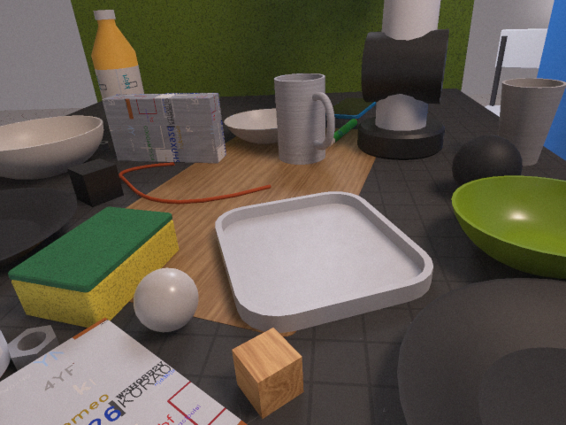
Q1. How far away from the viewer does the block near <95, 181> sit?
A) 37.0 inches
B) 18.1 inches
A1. B)

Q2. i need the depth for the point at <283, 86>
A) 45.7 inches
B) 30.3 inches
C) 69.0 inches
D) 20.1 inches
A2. D)

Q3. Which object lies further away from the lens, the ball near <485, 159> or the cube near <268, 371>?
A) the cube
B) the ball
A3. B)

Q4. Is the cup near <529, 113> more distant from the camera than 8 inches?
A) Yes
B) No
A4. A)

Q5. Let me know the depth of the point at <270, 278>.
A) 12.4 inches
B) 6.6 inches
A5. A)

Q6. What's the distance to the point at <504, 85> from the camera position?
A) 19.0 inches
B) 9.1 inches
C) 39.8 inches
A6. A)

